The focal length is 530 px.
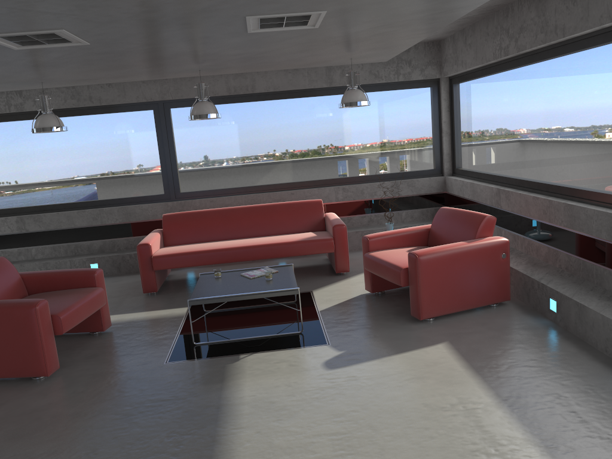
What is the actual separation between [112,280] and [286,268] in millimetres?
3166

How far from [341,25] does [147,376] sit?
322cm

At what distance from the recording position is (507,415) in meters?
3.28

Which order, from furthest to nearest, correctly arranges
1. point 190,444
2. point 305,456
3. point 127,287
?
1. point 127,287
2. point 190,444
3. point 305,456

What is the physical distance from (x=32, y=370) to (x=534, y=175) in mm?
5328

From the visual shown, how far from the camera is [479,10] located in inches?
232

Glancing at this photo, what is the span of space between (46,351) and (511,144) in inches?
213

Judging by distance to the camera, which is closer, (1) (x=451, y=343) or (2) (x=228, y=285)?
(1) (x=451, y=343)

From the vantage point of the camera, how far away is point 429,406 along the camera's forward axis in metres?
3.46

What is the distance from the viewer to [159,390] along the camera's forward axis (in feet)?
13.2

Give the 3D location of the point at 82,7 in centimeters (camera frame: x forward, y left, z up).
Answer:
(306, 129, 128)

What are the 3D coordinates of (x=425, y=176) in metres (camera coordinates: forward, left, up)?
(8.32, -1.87, 0.84)

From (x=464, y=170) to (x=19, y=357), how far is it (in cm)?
614

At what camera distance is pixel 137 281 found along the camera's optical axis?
7340 mm

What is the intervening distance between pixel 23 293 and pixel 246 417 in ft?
9.79

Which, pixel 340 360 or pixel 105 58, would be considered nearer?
pixel 340 360

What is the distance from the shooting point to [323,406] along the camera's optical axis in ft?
11.7

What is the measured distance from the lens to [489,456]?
114 inches

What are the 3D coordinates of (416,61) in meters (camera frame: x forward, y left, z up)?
(7.93, -1.65, 2.51)

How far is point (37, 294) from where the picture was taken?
519 cm

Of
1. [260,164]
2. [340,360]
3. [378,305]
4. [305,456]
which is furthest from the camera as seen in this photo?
[260,164]

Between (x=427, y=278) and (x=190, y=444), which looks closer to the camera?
(x=190, y=444)

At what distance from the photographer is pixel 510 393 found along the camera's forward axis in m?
3.54
